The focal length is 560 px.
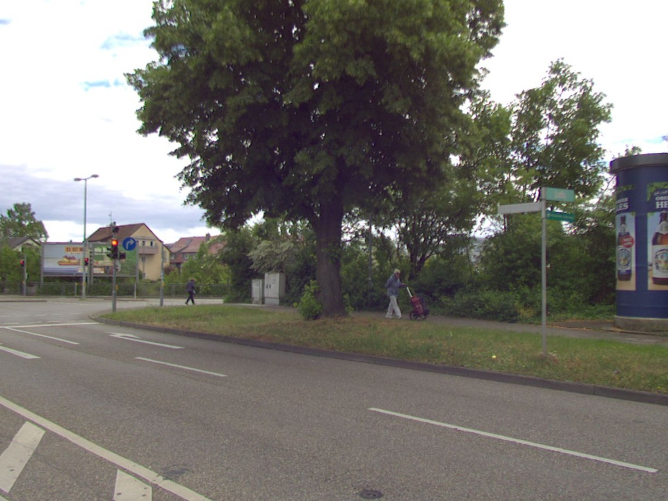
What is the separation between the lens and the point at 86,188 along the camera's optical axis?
3800cm

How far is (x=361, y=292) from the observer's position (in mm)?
20896

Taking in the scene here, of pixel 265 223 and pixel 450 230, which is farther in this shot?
pixel 265 223

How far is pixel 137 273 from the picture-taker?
4724 cm

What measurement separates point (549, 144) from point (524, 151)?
0.85 meters

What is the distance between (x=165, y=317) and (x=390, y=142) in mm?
8766

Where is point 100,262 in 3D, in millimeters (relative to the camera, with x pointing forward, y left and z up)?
(46726, 19873, -1023)

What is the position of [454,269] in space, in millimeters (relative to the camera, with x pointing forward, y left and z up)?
(20018, -4254, -641)

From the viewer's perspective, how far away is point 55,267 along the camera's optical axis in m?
46.1

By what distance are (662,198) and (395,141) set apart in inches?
254

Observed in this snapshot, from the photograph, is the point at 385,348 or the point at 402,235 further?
the point at 402,235

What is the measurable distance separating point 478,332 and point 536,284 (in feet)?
21.2

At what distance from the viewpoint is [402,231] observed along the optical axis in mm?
23491

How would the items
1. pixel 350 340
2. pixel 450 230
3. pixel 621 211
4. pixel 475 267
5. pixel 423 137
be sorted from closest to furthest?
pixel 350 340, pixel 423 137, pixel 621 211, pixel 475 267, pixel 450 230

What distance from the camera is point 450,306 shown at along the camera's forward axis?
18172 mm

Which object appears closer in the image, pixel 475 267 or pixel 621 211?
pixel 621 211

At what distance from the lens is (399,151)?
1373 centimetres

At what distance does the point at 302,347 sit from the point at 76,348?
4544mm

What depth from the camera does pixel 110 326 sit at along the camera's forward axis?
52.3ft

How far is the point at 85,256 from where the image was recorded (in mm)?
37525

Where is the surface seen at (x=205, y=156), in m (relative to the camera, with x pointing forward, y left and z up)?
(15.08, 3.49, 2.48)

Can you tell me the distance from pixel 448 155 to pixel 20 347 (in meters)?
10.1

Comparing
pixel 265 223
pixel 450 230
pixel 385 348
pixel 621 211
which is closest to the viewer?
pixel 385 348
